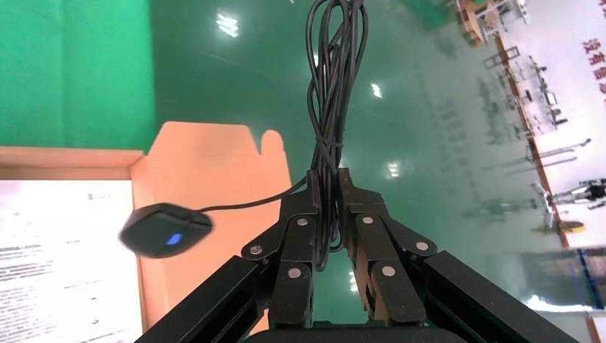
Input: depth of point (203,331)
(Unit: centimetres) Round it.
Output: 8
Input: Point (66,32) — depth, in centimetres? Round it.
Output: 44
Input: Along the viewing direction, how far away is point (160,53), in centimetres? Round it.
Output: 53
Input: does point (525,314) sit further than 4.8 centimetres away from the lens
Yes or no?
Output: yes
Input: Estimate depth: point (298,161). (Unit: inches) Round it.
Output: 27
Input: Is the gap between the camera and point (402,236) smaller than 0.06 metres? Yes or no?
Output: no
